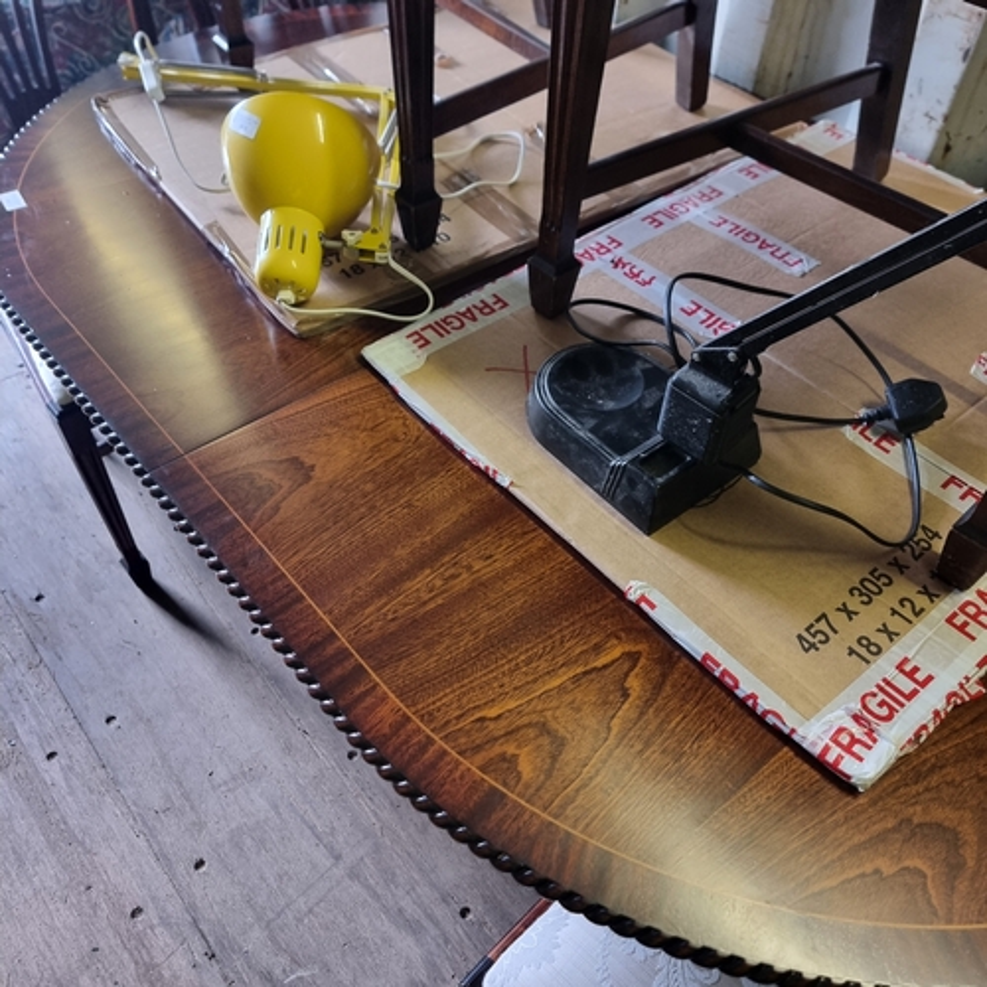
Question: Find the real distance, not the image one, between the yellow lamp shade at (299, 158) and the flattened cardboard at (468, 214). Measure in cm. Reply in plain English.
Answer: Measured point to point, the yellow lamp shade at (299, 158) and the flattened cardboard at (468, 214) are 23.6 cm apart.

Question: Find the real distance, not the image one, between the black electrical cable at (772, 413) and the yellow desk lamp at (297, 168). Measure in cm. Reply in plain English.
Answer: Measured point to point, the black electrical cable at (772, 413) and the yellow desk lamp at (297, 168) are 55.8 cm apart.

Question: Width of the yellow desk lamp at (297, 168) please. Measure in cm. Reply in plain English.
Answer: In reality, the yellow desk lamp at (297, 168) is 20.2 cm wide.

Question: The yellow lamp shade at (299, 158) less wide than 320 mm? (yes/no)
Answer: Yes.

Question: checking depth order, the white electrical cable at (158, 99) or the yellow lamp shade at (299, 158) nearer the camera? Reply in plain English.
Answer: Depth-wise, of the white electrical cable at (158, 99) and the yellow lamp shade at (299, 158), the nearer is the yellow lamp shade.

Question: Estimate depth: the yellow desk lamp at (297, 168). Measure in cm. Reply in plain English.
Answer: Looking through the camera, the yellow desk lamp at (297, 168) is about 145.1 cm away.

